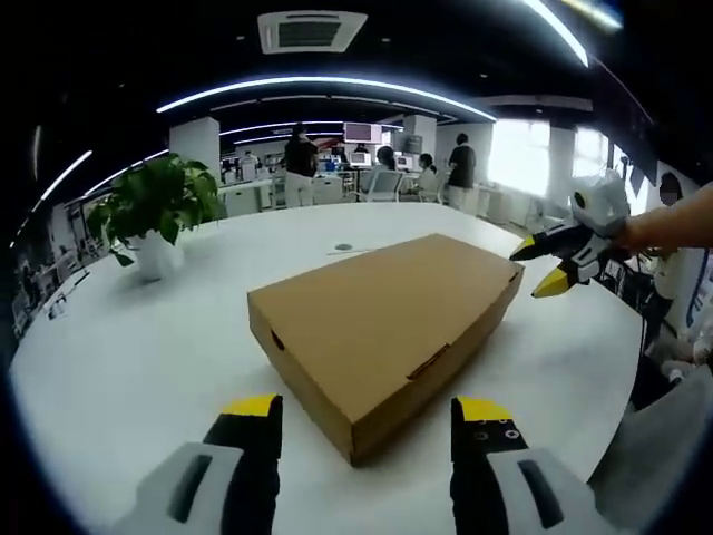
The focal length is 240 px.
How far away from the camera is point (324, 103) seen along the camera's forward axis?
4088mm

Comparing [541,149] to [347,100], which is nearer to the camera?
[541,149]

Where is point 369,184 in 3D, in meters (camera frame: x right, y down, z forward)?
(0.010, -1.206, 2.470)

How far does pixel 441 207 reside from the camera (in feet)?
3.577

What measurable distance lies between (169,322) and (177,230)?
0.190 metres

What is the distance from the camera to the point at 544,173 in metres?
3.033

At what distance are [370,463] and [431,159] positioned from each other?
11.184 feet

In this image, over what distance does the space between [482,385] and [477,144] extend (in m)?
5.810

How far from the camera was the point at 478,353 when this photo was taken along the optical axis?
0.260 m

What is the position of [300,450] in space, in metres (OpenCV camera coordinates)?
(-0.057, 0.133, 0.157)

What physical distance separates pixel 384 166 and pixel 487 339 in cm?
254.5

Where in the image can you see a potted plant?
(156, 212)

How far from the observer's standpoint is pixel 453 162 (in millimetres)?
2886

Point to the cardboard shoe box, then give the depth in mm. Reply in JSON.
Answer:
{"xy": [384, 311], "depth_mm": 173}

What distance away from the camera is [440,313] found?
17.4cm

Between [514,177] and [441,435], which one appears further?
[514,177]

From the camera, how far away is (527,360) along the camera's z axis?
24.4cm

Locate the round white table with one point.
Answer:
(134, 336)

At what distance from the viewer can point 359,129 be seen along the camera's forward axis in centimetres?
273.0

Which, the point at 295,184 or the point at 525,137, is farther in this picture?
the point at 525,137
